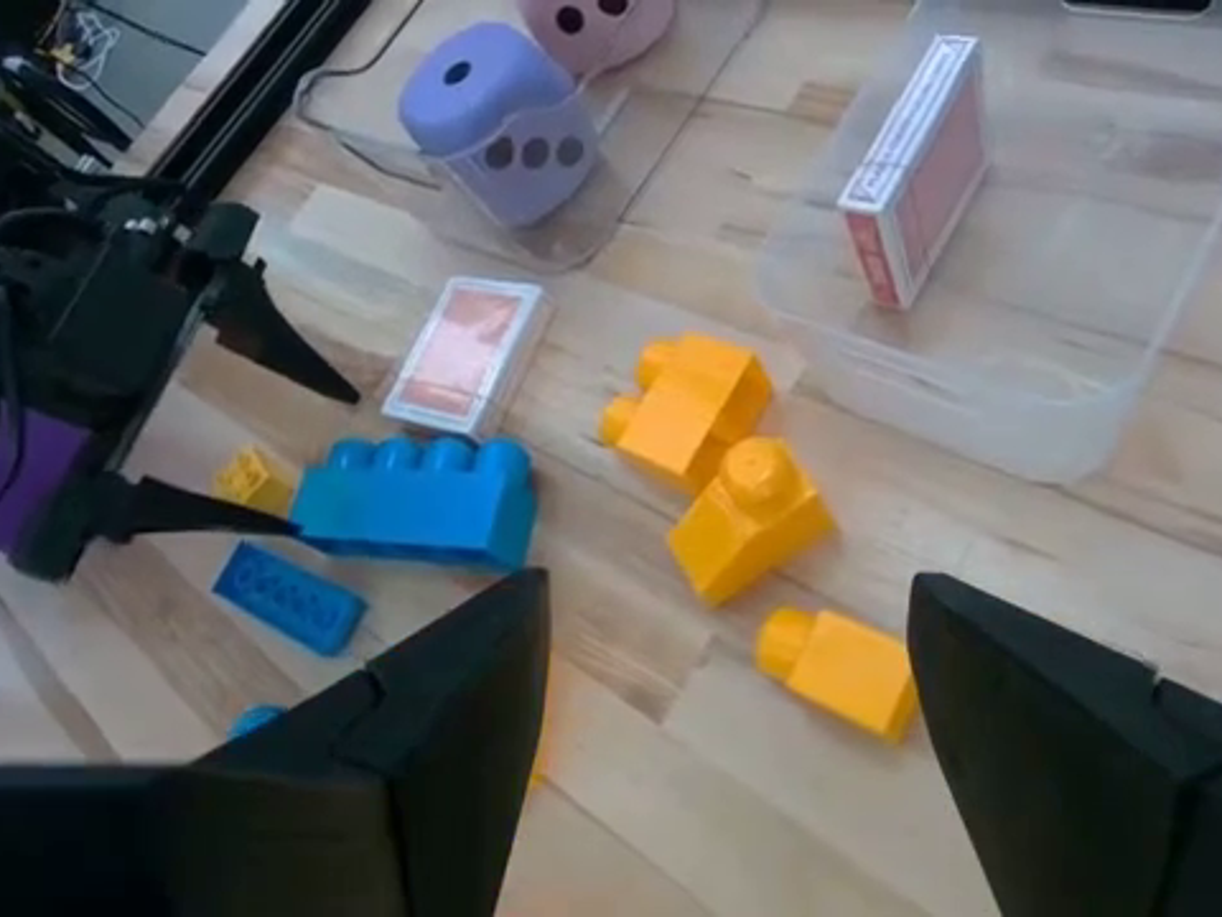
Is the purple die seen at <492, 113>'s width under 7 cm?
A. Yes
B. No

B. No

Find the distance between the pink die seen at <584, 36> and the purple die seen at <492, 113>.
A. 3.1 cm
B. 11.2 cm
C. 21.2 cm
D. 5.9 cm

B. 11.2 cm

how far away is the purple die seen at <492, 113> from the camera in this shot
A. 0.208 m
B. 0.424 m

B. 0.424 m

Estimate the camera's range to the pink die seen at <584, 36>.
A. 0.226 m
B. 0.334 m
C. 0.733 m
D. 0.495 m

D. 0.495 m

